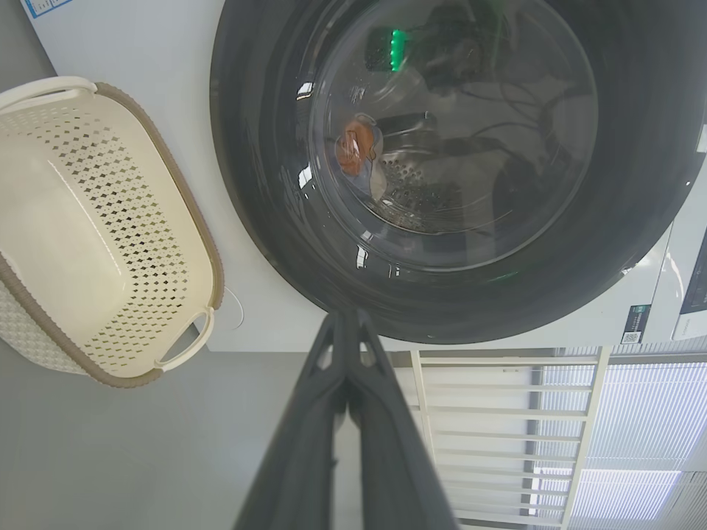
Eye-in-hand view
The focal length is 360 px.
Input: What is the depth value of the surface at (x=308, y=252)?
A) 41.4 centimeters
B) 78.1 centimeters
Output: A
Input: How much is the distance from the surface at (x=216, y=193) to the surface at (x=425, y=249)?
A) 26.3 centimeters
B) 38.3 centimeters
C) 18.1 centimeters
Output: A
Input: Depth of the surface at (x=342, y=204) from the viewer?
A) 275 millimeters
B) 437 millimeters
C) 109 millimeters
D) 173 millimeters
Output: B
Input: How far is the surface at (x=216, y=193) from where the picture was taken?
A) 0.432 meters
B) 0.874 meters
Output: A
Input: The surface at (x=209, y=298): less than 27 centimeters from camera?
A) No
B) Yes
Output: A
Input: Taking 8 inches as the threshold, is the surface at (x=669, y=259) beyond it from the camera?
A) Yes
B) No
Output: A
